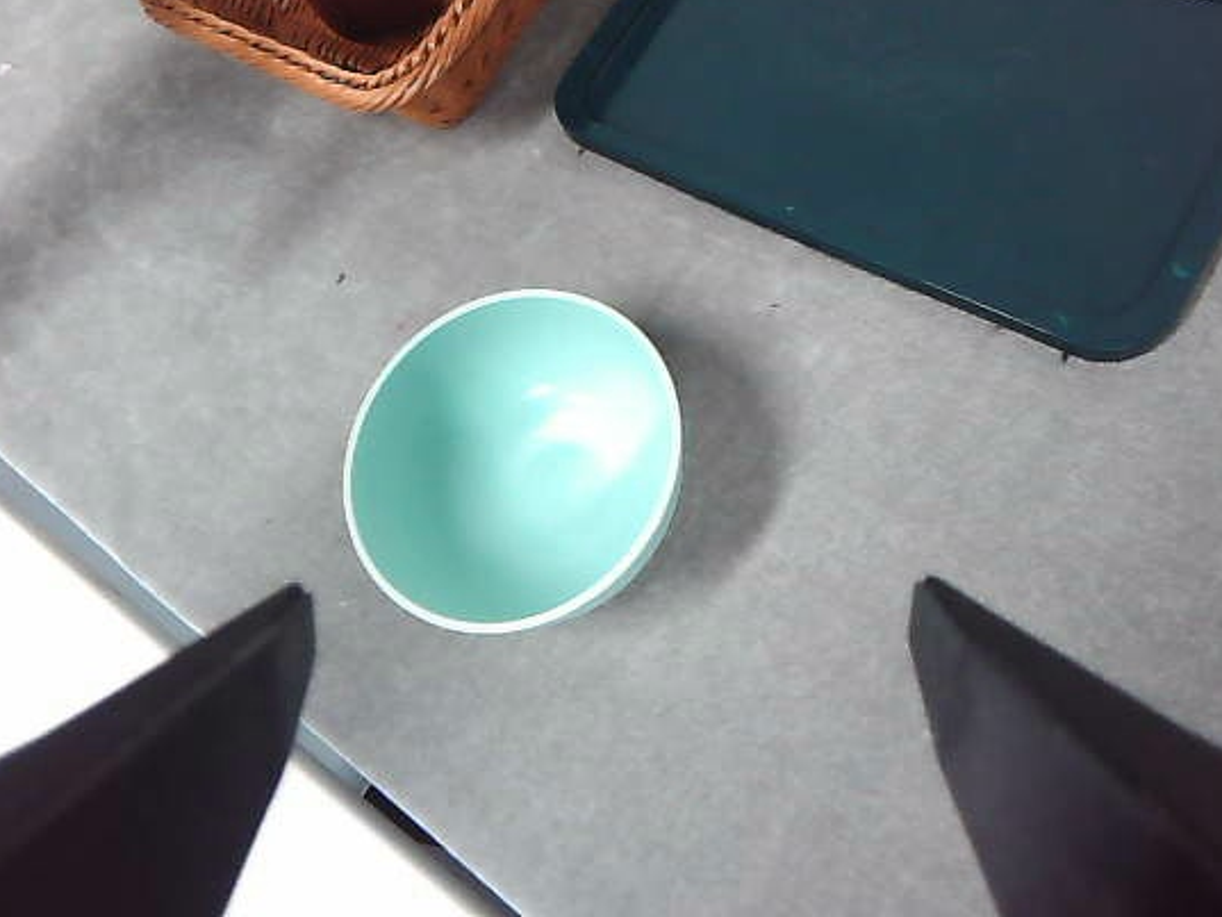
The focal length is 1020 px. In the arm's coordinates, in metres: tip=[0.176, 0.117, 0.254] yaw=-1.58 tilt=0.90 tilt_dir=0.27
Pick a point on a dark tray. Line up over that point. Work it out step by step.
Dark tray: at (936, 96)
Spot straight below the gripper: (856, 798)
Gap right in the picture ≈ 0.060 m
Gap up in the picture ≈ 0.254 m
Picture right, in the arm's axes = (cos(yaw), sin(yaw)) = (cos(-1.58), sin(-1.58)) = (-0.009, -1.000)
Picture up, in the arm's axes = (-sin(yaw), cos(yaw)) = (1.000, -0.009)
Move = gap right * picture right + gap up * picture up = 0.060 * (-0.009, -1.000) + 0.254 * (1.000, -0.009) = (0.253, -0.062) m
Target = tip + move = (0.176, 0.117) + (0.253, -0.062) = (0.429, 0.055) m
Distance to move = sqrt(0.253^2 + (-0.062)^2) = 0.260 m
Already lined up (within 0.02 m)? 0.260 >= 0.02, so no
